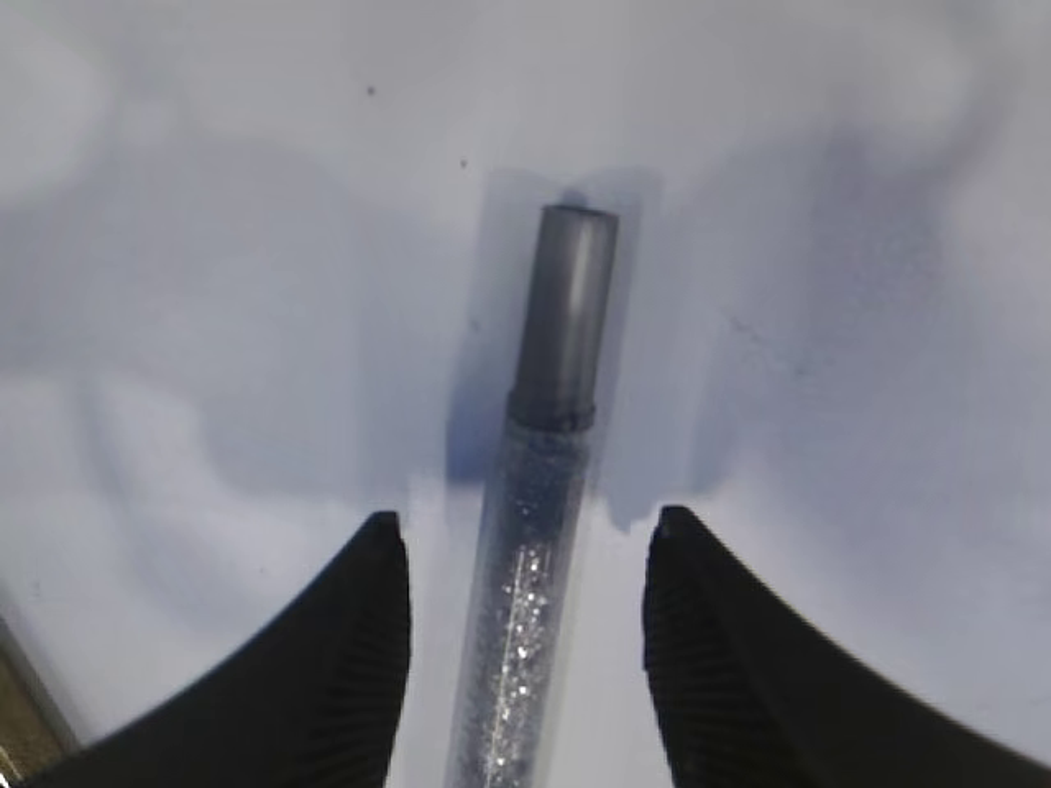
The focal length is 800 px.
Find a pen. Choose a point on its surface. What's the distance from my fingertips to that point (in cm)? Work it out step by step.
Where the fingertips would meet: pixel (521, 532), depth ≈ 12.1 cm
Pen: pixel (536, 544), depth ≈ 12.9 cm
Ahead = object depth − fingertip depth = 12.9 − 12.1 = 0.8 cm
Right of the fingertips ≈ 0.2 cm
Down from the fingertips ≈ 0.4 cm
Straight-line distance = √(ahead² + right² + down²) = √(0.8² + 0.2² + 0.4²) = 0.9 cm
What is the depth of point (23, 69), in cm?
12.1
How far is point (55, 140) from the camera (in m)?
0.124
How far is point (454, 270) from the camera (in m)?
0.128
